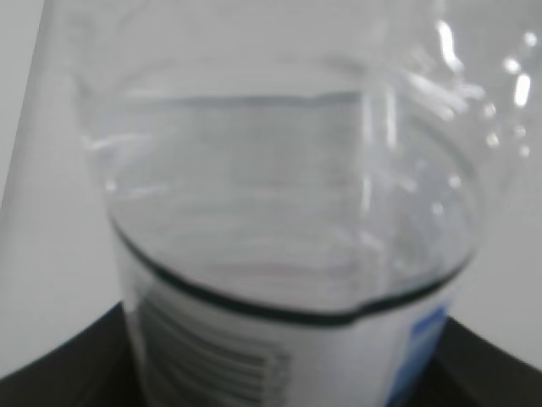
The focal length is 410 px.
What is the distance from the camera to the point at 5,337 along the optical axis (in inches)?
11.55

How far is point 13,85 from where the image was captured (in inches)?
13.89

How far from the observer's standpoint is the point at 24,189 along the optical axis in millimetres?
332

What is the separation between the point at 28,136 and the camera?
1.124 feet
